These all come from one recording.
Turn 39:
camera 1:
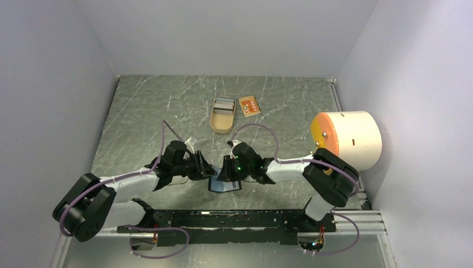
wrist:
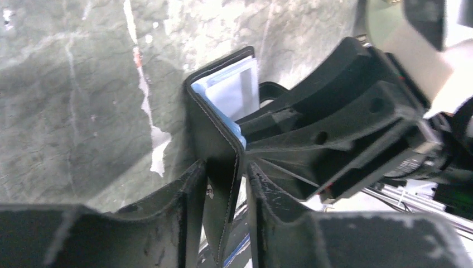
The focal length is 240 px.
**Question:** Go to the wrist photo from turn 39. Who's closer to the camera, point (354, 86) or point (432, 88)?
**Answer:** Point (432, 88).

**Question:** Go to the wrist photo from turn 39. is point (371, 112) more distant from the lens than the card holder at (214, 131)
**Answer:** No.

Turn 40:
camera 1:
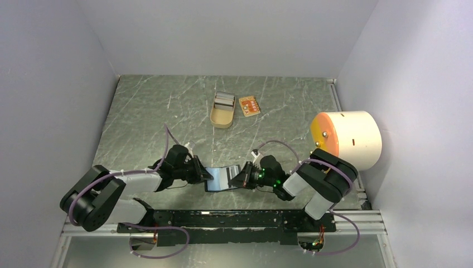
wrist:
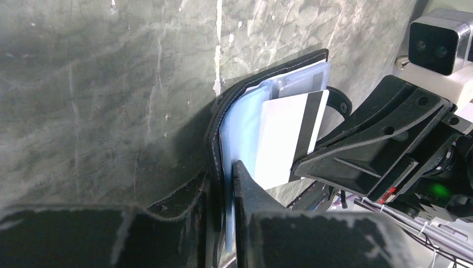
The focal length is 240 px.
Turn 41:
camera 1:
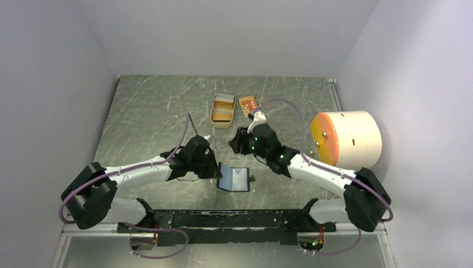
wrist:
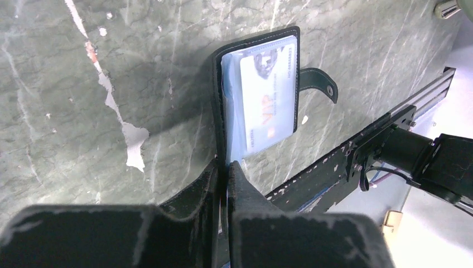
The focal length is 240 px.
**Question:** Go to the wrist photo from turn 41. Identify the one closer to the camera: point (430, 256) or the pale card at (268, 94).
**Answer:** The pale card at (268, 94).

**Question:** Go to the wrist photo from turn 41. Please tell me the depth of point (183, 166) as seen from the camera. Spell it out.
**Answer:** Nineteen centimetres.

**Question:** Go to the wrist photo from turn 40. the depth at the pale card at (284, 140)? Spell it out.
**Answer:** Eighteen centimetres.

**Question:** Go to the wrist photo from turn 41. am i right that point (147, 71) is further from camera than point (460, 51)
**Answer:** No.

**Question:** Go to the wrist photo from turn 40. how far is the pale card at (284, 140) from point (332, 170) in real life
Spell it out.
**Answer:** Six centimetres.

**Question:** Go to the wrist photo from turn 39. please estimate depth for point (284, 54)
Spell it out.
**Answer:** Twenty-six centimetres.

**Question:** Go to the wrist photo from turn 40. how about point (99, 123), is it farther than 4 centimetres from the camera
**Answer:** Yes.

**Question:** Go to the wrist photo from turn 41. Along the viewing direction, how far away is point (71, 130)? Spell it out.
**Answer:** Thirteen centimetres.

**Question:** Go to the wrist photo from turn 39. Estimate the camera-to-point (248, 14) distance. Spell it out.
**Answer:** Twenty centimetres.

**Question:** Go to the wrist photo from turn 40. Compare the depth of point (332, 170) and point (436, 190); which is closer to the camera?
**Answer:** Point (332, 170).

